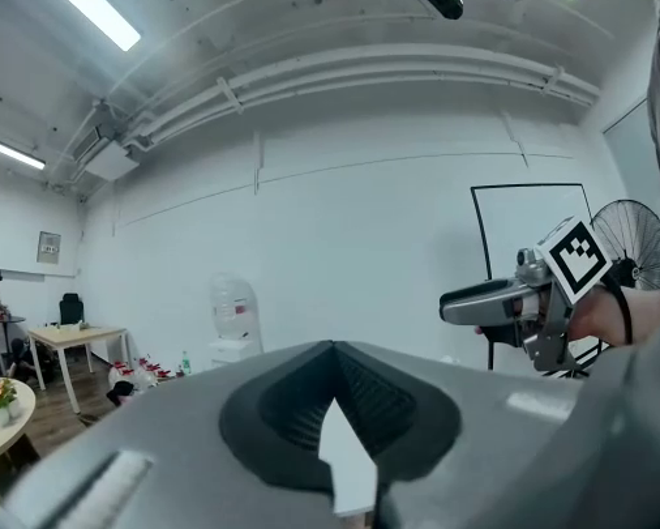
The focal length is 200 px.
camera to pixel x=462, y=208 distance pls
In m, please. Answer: Maybe 1.275 metres.
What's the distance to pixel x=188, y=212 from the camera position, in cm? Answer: The camera is 169.6 centimetres from pixel x=188, y=212.
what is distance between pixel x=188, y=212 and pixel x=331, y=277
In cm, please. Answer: Close to 159.6 centimetres.
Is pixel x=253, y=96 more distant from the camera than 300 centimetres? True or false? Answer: false
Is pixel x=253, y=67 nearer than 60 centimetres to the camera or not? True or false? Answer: false
